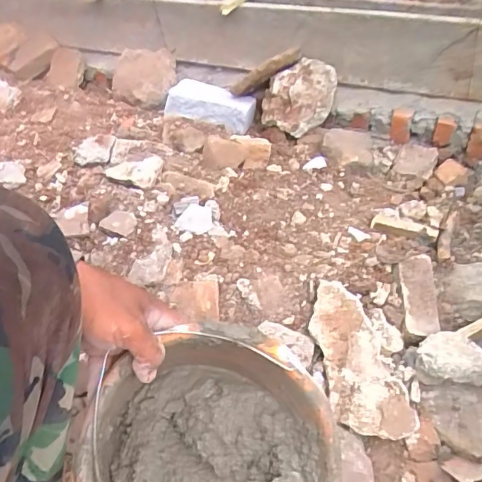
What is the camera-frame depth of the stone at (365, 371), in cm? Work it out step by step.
Opposite edges: (319, 282), (398, 440)
True size across the view ≈ 24.8 cm
Size in the image = √((398 - 319)² + (440 - 282)²) = 177 px
Focal length ≈ 470 px
Depth = focal length × true size / size in the image = 470 × 24.8 / 177 = 65.9 cm
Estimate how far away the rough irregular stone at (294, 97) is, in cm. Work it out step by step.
Opposite edges: (316, 59), (285, 133)
True size across the view ≈ 18.7 cm
Size in the image = √((316 - 285)² + (133 - 59)²) = 80 px
Depth = focal length × true size / size in the image = 470 × 18.7 / 80 = 109.9 cm
